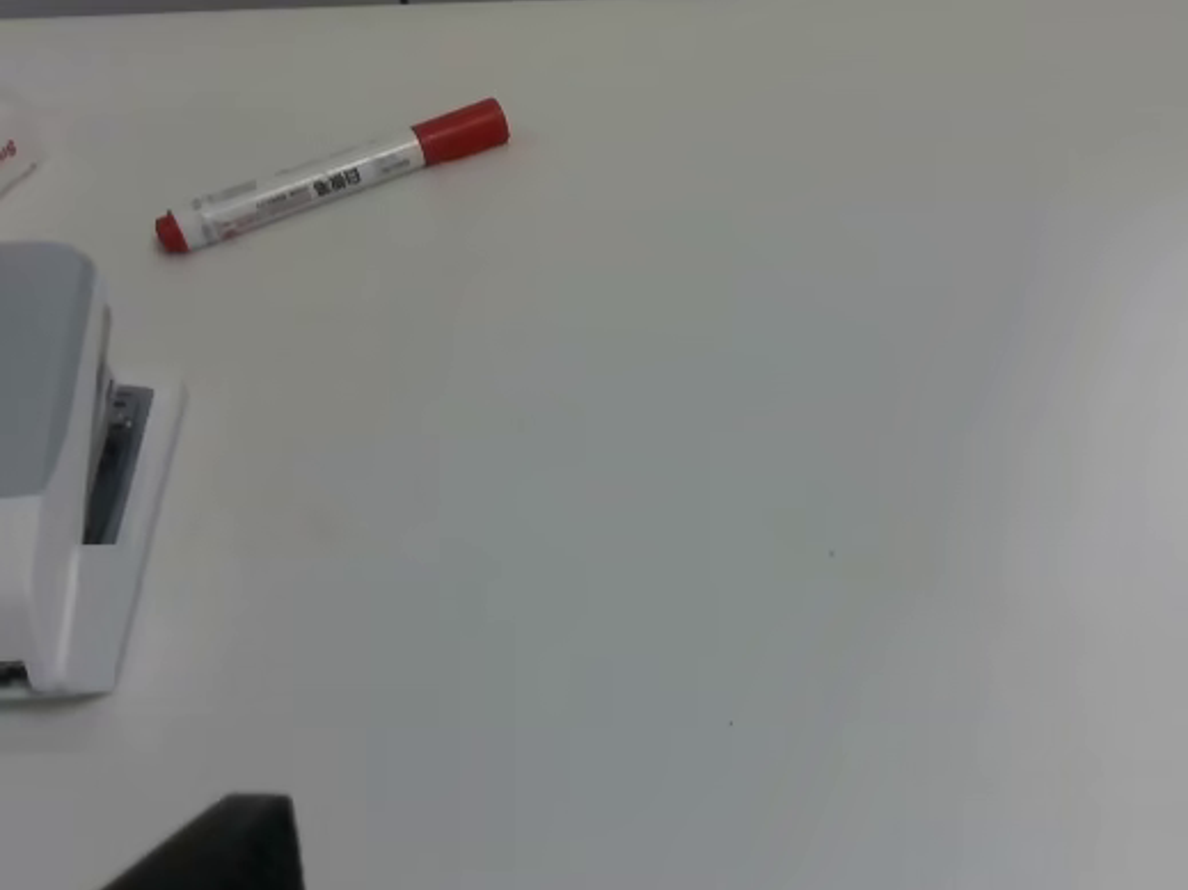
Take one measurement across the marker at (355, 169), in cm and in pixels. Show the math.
Physical size ≈ 14.5 cm
Opposite edges: (156, 239), (505, 118)
Size in pixels = √((505 - 156)² + (239 - 118)²) = 369 px
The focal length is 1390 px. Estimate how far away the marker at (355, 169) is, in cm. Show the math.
Distance from the camera = focal length · physical size / size in pixels = 1390 · 14.5 / 369 = 54.6 cm
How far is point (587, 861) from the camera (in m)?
0.40
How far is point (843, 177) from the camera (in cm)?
58.6
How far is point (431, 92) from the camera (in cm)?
61.7
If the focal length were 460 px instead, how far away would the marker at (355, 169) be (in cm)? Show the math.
Distance from the camera = focal length · physical size / size in pixels = 460 · 14.5 / 369 = 18.1 cm
